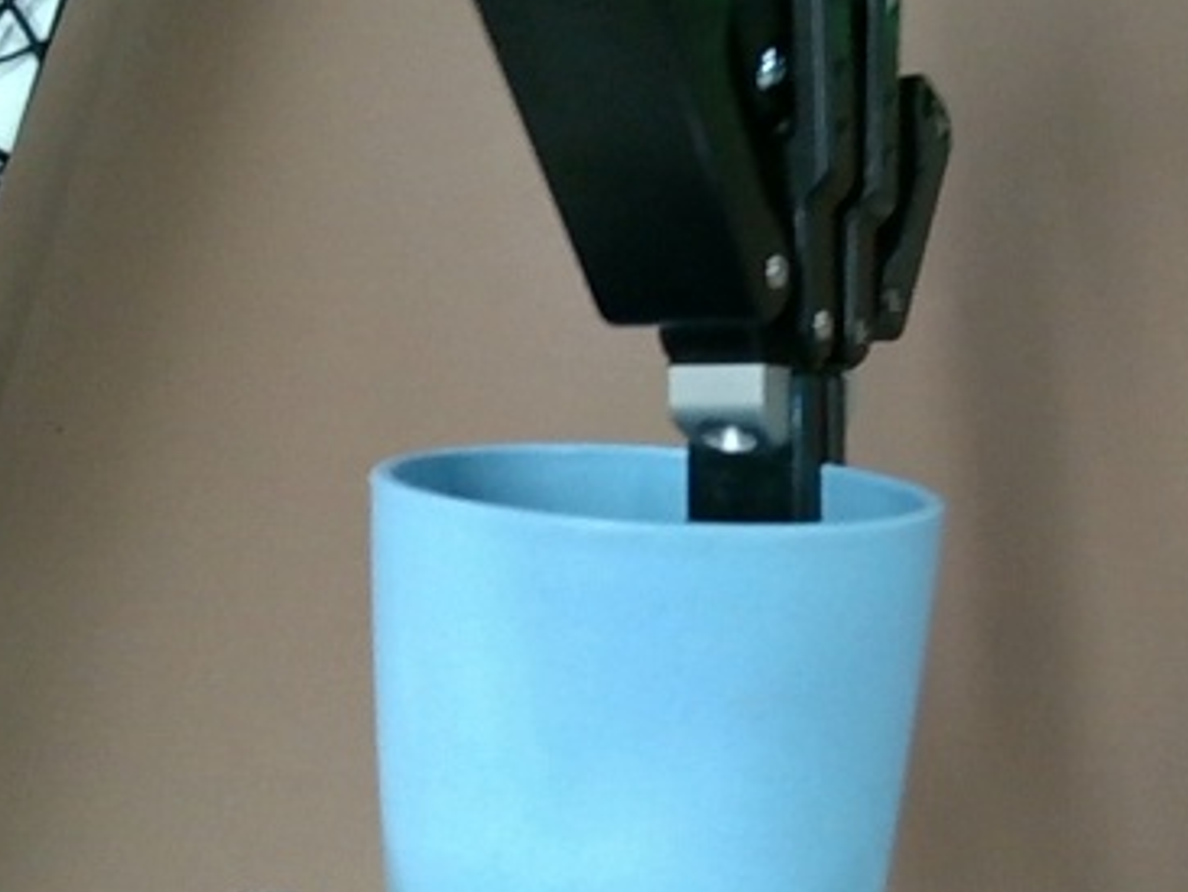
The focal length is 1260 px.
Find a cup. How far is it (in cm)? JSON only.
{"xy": [647, 711], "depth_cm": 19.8}
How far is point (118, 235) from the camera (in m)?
0.680
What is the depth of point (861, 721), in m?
0.212
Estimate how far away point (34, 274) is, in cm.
67.2
